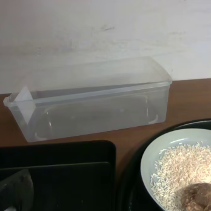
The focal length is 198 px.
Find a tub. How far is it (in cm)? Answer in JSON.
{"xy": [94, 104], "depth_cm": 36.2}
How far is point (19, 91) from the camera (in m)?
0.400
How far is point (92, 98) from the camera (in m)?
0.353
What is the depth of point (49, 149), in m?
0.322
